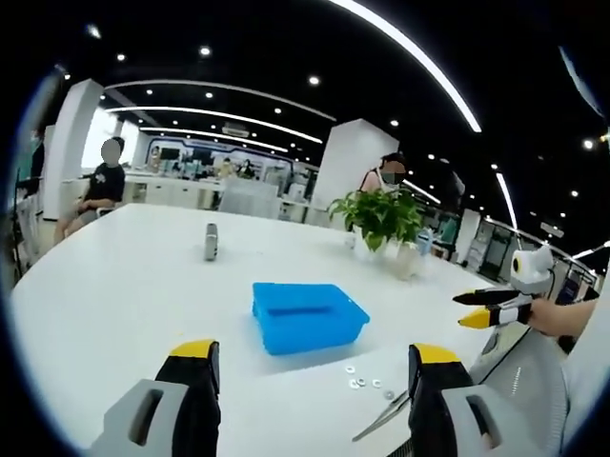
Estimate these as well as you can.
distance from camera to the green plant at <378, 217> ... 69.2 cm.
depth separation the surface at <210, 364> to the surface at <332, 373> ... 16.6 cm.
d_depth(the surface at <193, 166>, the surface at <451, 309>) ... 362.3 cm.
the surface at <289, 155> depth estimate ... 497.9 cm.
